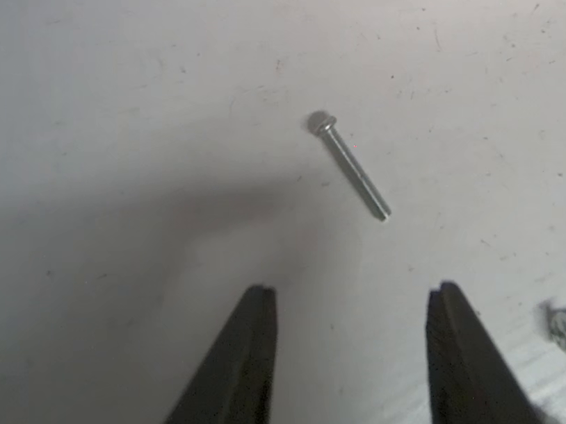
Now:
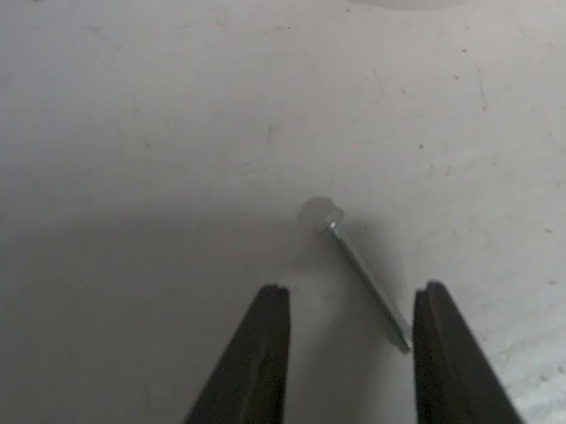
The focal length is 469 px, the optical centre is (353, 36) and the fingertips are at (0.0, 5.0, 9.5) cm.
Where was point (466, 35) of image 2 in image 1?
out of view
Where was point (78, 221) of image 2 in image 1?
[127, 127]
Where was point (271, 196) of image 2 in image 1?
[280, 110]
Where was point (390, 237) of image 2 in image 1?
[370, 141]
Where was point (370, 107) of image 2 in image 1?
[354, 46]
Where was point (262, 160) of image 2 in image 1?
[272, 84]
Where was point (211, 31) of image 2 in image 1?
out of view
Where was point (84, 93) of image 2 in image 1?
[130, 30]
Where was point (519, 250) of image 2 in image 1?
[465, 151]
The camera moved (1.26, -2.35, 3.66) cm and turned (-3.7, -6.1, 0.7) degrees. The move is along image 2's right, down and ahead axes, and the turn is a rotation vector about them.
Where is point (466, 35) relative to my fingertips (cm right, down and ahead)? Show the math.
Match in image 1: out of view, so can't triangulate
Estimated depth ≈ 12.6 cm
Right of the camera = (x - centre x) · depth / focal length = (466 - 353) · 12.6 / 469 = 3.0 cm
Down from the camera = (y - centre y) · depth / focal length = (35 - 36) · 12.6 / 469 = 0.0 cm
Offset = (right, down, depth) - fingertips = (3.0, 0.0, 12.6) - (0.0, 5.0, 9.5) = (3.0, -5.0, 3.1) cm
If I closed now, would that point be between the fingertips? no
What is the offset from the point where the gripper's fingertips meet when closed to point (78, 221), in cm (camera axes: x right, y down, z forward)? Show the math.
Match in image 1: (127, 127)
Lens distortion: small
Without the rotation = (127, 127) rotated by (3.7, 6.1, -0.7) degrees = (189, 95)
Shift in y = 95 - 221 = -126 px
Pixels from centre = 95 - 36 = 59 px
Depth = (focal length · move down - pixels from centre · move ahead) / shift = (469 · (-2.35) - 59 · 3.66) / (-126) = (-1102.15 - 215.94) / (-126) = -1318.09 / (-126) = 10.5 cm
Right of the camera ≈ -6.2 cm
Down from the camera ≈ 3.9 cm
Offset = (right, down, depth) - fingertips = (-6.2, 3.9, 10.5) - (0.0, 5.0, 9.5) = (-6.2, -1.1, 1.0) cm
If I closed now, would that point be between the fingertips? no
